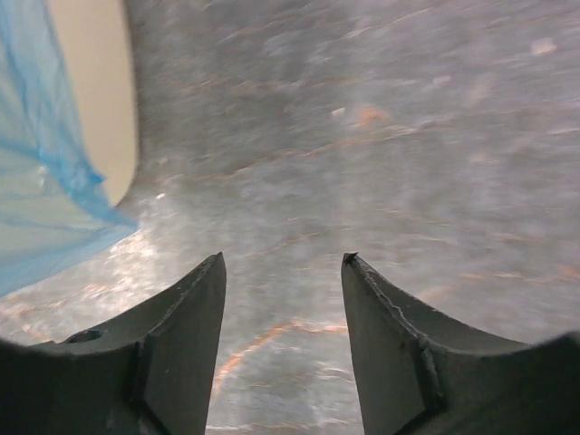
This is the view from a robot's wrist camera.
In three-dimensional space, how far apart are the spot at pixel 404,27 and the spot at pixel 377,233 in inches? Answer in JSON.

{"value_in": 5.4}

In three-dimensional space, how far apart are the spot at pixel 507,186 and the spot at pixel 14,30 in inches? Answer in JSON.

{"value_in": 13.6}

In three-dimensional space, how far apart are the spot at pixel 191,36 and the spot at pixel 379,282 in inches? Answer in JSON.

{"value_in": 8.7}

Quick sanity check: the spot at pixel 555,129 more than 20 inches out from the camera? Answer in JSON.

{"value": false}

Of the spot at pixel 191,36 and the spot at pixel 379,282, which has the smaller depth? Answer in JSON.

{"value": "spot at pixel 379,282"}

